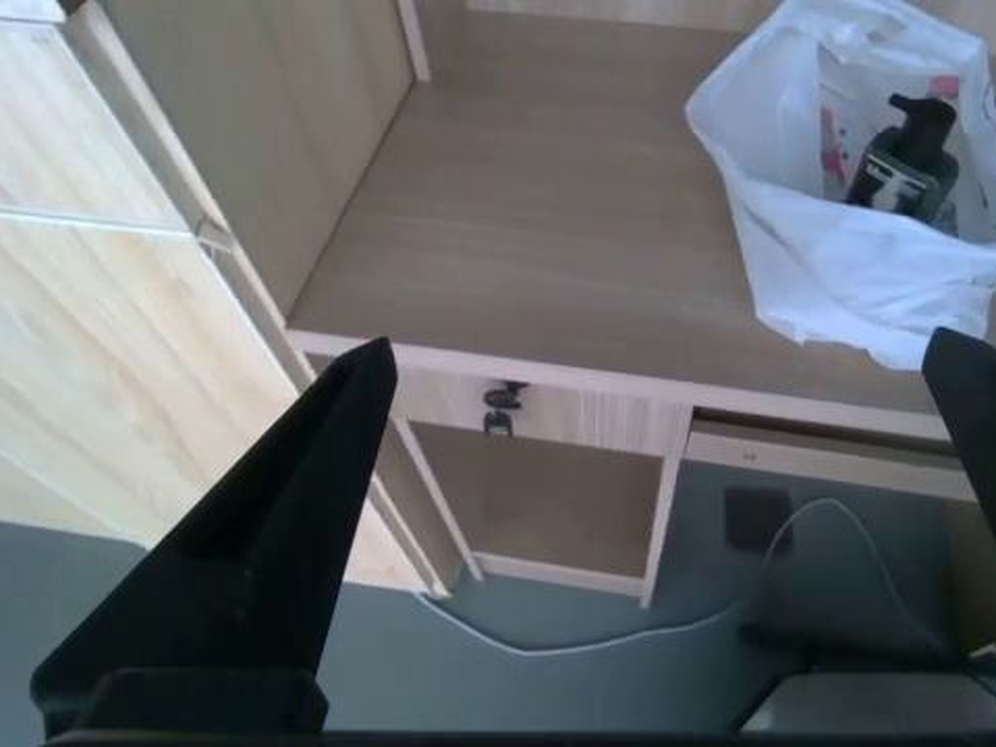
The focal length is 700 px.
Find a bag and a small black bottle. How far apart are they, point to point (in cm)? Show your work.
Bag: at (868, 279), depth ≈ 45.4 cm
Small black bottle: at (905, 177), depth ≈ 48.0 cm
Gap across the image ≈ 8.4 cm
Depth gap = 48.0 - 45.4 = 2.6 cm
Distance = √(gap across the image² + depth gap²) = √(8.4² + 2.6²) = 8.8 cm
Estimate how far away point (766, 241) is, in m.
0.501
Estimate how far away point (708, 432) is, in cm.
57.5
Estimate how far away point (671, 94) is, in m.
0.684
